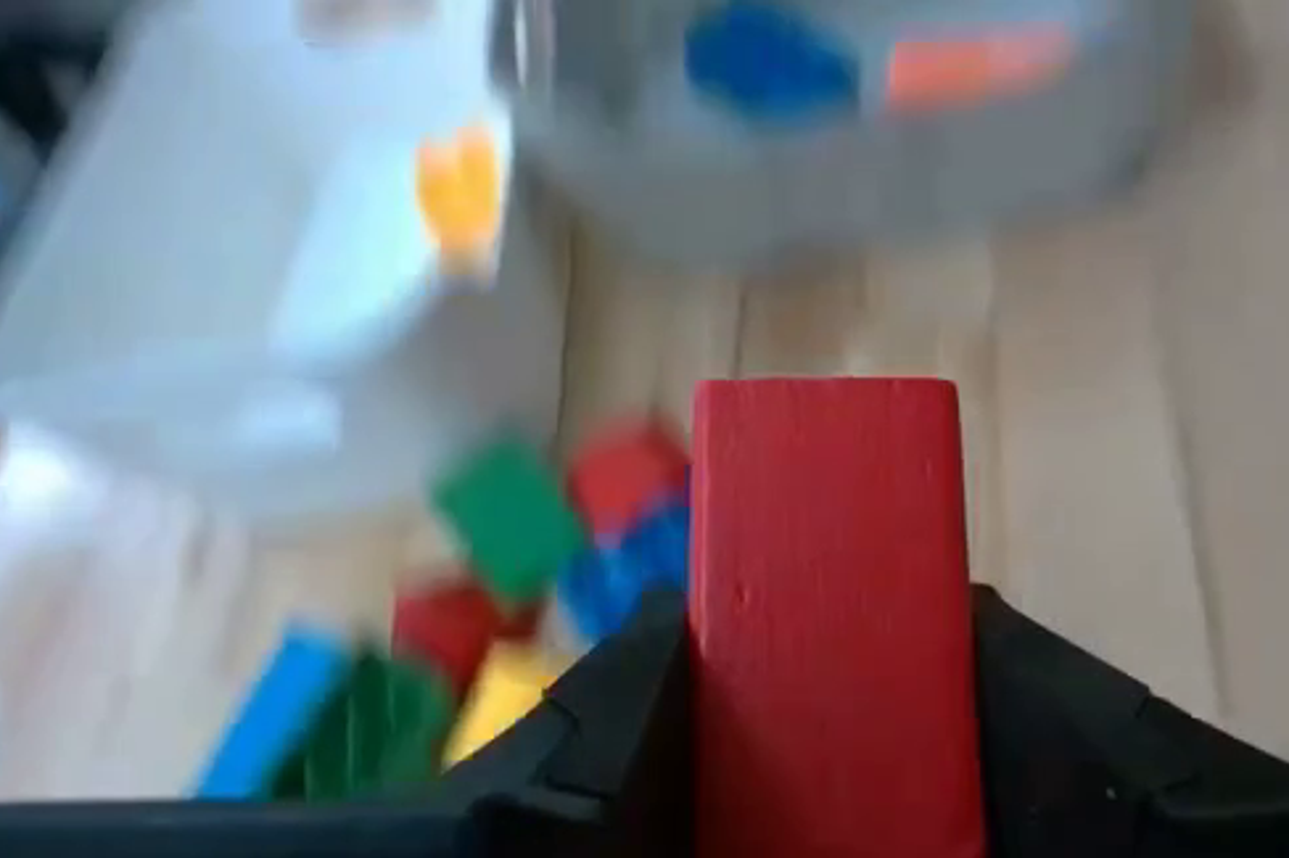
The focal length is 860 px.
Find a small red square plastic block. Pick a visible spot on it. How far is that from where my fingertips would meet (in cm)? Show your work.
Where the fingertips would meet: pixel (814, 632), depth ~ 11.0 cm
Small red square plastic block: pixel (629, 463), depth ~ 24.3 cm
Forward = object depth - fingertip depth = 24.3 - 11.0 = 13.3 cm
Right of the fingertips ~ -4.0 cm
Down from the fingertips ~ -2.5 cm
Distance = sqrt(forward**2 + right**2 + down**2) = sqrt(13.3**2 + (-4.0)**2 + (-2.5)**2) = 14.1 cm
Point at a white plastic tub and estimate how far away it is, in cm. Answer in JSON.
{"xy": [231, 328], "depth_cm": 30.4}
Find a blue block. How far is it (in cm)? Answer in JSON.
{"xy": [307, 671], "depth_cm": 23.3}
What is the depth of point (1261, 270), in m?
0.247
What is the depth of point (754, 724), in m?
0.086
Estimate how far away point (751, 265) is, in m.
0.279
